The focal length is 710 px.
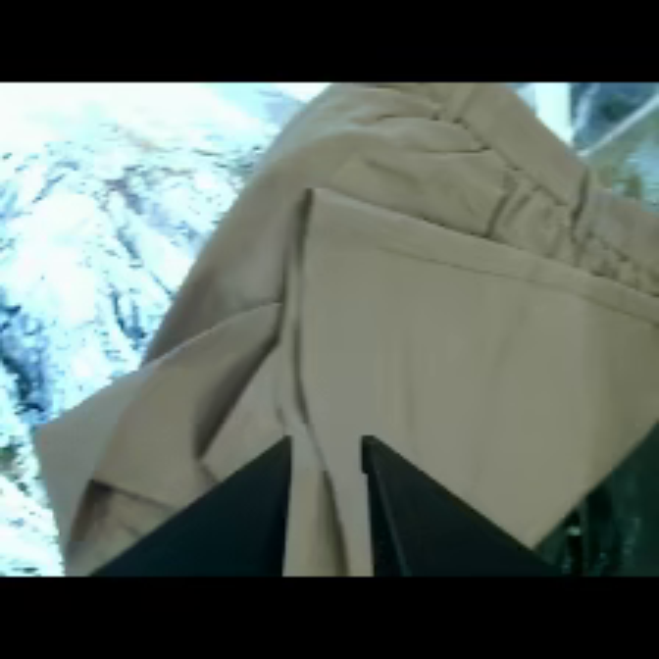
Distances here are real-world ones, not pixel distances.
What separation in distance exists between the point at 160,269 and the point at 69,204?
0.057m

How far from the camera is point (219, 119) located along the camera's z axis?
403 millimetres

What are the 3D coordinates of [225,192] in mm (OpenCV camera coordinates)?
(-46, -84, 400)

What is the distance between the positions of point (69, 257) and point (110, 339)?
4.8 centimetres

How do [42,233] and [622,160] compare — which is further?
[622,160]

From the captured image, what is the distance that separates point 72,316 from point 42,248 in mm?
38

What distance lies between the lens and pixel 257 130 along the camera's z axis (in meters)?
0.411

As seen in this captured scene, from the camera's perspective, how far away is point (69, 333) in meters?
0.362

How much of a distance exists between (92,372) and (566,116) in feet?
1.219

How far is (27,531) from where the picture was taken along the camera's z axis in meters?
0.346

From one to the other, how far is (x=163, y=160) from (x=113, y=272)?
0.069 metres

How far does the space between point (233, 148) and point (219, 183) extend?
23mm

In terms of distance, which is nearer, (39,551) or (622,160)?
(39,551)

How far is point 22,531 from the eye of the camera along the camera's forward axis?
13.59 inches

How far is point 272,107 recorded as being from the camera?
41.5 centimetres

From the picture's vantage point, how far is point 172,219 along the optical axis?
0.387 m

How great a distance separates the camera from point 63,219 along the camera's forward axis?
1.205ft

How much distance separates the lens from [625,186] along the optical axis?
51.5cm

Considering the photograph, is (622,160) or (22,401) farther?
(622,160)

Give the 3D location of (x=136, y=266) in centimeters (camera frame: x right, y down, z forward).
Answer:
(-9.1, -4.0, 37.8)

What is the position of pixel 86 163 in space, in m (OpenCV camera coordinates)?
(-0.117, -0.094, 0.374)
